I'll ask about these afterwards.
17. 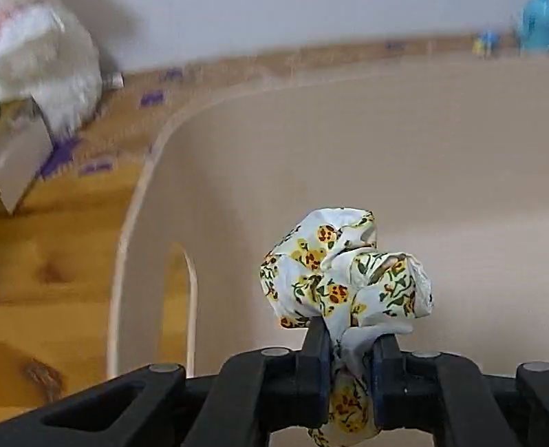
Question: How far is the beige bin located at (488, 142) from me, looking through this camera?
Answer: Roughly 26.4 centimetres.

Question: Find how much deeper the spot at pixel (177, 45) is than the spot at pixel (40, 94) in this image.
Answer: Estimated 11.7 centimetres.

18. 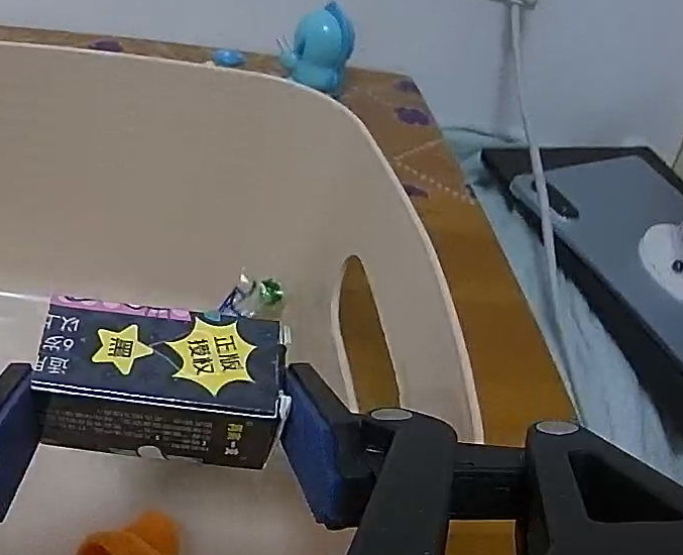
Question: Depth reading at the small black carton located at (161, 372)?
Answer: Around 13.2 centimetres.

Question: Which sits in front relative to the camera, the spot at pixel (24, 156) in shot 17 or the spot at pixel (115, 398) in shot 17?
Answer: The spot at pixel (115, 398) in shot 17 is the nearer one.

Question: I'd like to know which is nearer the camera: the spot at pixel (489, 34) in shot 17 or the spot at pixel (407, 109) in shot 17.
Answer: The spot at pixel (407, 109) in shot 17 is closer to the camera.

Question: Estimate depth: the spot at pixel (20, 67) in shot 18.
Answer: It's roughly 25.0 centimetres from the lens.

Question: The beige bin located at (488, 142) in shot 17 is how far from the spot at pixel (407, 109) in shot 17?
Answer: Around 5.4 centimetres, point to point.

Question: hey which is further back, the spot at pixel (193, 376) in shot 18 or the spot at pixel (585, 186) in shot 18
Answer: The spot at pixel (585, 186) in shot 18 is further away.

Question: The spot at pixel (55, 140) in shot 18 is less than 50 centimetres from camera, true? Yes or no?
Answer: Yes

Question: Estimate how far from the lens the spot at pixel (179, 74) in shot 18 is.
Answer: 26.5 centimetres or so.

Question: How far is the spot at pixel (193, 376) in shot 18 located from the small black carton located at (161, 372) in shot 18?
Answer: Straight line: 0.6 centimetres.

